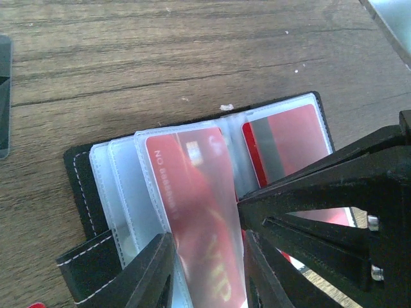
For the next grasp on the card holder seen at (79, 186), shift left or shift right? left
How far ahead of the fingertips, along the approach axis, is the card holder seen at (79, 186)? 1.0 inches
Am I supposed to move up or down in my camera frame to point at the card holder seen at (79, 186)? up
